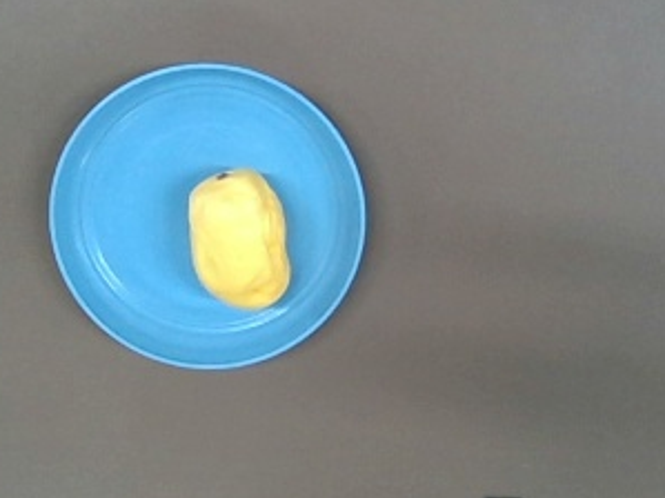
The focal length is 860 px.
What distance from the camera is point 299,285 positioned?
1.860ft

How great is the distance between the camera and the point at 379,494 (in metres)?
0.623

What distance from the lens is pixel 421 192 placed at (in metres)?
0.565

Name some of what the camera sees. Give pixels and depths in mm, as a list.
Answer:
- plate (112,245): 558 mm

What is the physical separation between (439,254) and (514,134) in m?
0.092

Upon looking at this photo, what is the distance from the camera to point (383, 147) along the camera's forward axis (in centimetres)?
55.6

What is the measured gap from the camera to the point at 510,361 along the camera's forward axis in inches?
23.59

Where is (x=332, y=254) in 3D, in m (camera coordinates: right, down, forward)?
(0.000, 0.003, 0.558)

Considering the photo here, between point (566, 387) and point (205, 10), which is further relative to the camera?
point (566, 387)

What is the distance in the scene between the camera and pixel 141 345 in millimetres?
569

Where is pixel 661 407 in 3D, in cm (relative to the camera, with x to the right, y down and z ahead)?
(22.8, 11.0, 61.2)

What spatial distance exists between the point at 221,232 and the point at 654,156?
28.5 cm

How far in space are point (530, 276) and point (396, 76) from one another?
16.2cm

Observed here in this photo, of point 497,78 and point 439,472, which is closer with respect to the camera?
point 497,78

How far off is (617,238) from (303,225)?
0.684ft

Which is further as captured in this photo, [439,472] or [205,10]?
[439,472]

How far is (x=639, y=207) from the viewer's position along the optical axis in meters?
0.575

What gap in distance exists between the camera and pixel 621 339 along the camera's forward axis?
1.962 feet
